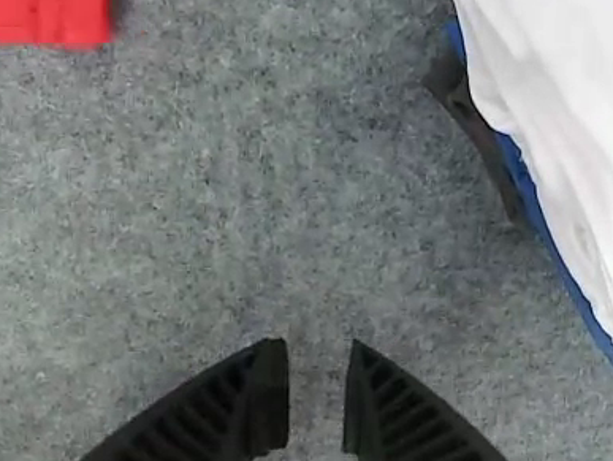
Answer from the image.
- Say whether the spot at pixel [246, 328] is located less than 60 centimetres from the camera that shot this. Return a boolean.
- True
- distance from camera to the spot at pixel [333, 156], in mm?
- That's 231 millimetres.
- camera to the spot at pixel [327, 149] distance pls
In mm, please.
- That's 231 millimetres.
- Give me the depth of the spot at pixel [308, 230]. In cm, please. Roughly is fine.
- The spot at pixel [308, 230] sits about 24 centimetres away.
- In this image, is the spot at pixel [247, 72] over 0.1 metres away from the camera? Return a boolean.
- True
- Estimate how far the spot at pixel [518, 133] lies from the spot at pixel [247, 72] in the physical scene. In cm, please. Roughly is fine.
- It comes to 9 centimetres.
